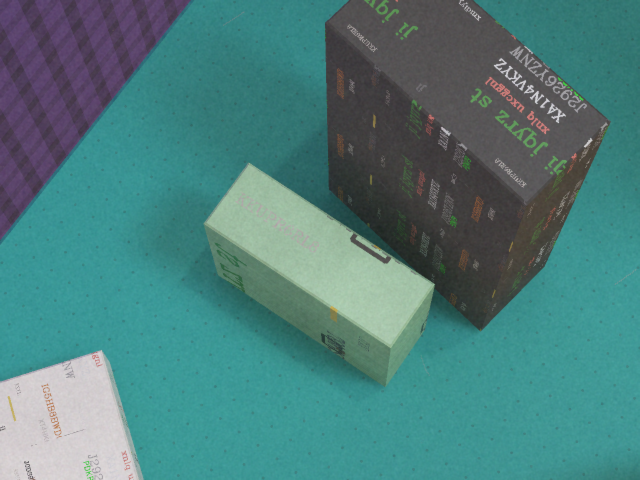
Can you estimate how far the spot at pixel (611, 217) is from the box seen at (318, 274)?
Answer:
Roughly 14.8 cm
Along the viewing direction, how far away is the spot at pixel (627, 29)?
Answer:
Roughly 69.6 cm
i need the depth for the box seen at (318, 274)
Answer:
Roughly 59.0 cm
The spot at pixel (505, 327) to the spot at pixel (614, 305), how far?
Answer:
Roughly 4.5 cm
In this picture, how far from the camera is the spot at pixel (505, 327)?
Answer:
Roughly 66.1 cm
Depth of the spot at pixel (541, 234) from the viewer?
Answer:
Roughly 57.8 cm
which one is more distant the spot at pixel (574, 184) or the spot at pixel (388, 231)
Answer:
The spot at pixel (388, 231)
